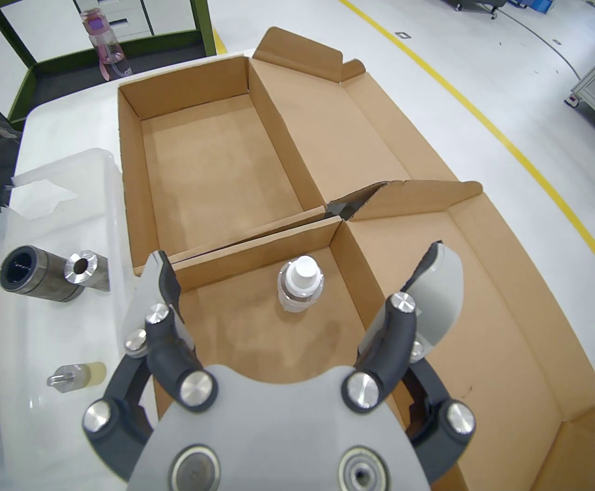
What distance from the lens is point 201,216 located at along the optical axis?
31.4 centimetres

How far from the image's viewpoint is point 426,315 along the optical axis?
8.6cm

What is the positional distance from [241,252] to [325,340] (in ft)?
0.459

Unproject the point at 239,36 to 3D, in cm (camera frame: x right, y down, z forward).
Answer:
(-39.1, -152.9, 161.2)

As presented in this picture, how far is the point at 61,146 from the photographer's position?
36.7cm

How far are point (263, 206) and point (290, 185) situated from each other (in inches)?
2.14

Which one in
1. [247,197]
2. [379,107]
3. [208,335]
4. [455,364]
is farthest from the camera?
[379,107]

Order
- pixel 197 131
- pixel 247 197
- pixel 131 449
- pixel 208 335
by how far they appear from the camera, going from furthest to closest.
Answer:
pixel 197 131 > pixel 247 197 > pixel 208 335 > pixel 131 449

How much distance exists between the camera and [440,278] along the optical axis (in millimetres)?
86

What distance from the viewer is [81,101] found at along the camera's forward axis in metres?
0.413

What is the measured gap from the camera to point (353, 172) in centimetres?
30.1

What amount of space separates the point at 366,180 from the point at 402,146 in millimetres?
151

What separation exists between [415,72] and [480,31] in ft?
4.998

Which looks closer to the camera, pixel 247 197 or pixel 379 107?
pixel 247 197

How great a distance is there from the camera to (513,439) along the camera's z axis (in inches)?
7.32

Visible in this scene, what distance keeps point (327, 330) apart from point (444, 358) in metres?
0.119

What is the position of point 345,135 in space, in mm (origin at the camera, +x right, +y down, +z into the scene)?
(86, -161, 348)

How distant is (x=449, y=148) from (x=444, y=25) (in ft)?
6.079

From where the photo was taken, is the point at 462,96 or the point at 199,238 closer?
the point at 199,238

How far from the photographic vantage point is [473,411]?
0.608 ft

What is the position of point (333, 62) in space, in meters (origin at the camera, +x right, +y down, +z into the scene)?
(0.084, -0.342, 0.421)

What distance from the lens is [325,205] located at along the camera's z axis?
0.251 meters
